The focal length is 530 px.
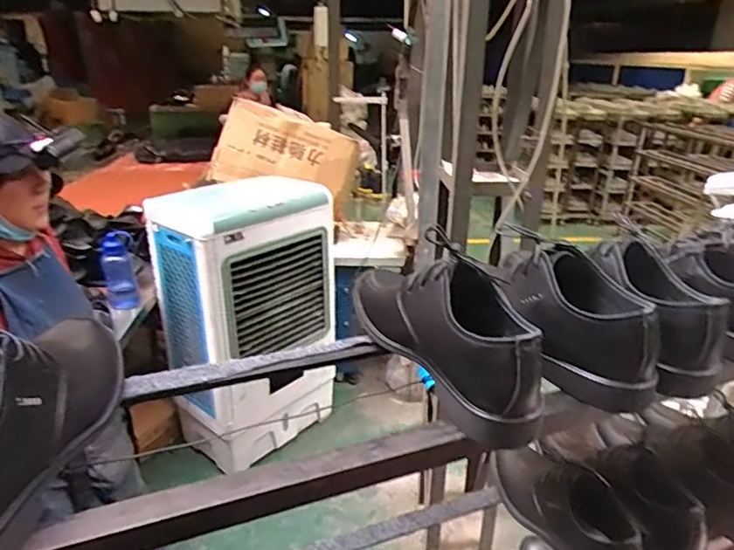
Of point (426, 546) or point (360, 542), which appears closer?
point (360, 542)

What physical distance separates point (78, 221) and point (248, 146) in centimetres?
87.2

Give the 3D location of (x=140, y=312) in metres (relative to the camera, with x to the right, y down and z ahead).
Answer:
(-0.854, 0.140, 2.001)

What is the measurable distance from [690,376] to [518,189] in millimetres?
876

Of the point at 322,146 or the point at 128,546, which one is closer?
the point at 128,546

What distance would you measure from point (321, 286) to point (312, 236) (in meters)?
0.250

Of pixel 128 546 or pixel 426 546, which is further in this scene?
pixel 426 546

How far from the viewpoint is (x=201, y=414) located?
2027 mm

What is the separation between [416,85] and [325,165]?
2.013 feet

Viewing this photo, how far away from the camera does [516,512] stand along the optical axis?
0.760 m

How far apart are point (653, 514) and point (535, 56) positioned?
1.132 meters

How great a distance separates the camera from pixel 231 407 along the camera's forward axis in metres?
2.056

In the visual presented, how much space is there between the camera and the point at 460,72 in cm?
130.0

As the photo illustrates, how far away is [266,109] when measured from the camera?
97.22 inches

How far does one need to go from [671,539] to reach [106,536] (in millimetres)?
657

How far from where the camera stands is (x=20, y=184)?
38.63 inches

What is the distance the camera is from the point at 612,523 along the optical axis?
630 mm

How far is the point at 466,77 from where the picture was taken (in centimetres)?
126.5

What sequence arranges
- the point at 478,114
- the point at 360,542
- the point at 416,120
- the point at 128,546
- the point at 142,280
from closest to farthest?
the point at 128,546 → the point at 360,542 → the point at 478,114 → the point at 142,280 → the point at 416,120

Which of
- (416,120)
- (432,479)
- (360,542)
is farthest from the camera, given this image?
(416,120)

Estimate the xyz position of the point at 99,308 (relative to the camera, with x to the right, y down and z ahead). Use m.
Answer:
(-0.939, 0.118, 1.862)

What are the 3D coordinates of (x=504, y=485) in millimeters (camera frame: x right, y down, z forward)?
(198, 304, 766)

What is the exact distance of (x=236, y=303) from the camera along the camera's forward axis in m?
1.961
